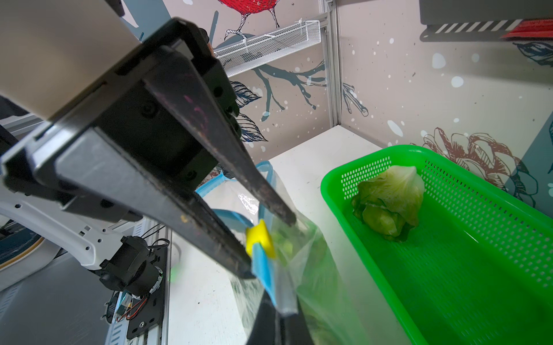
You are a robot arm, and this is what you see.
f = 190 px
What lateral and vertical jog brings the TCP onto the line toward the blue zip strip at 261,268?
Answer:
left 0.6 centimeters / up 2.4 centimeters
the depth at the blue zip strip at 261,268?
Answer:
~7.3 centimeters
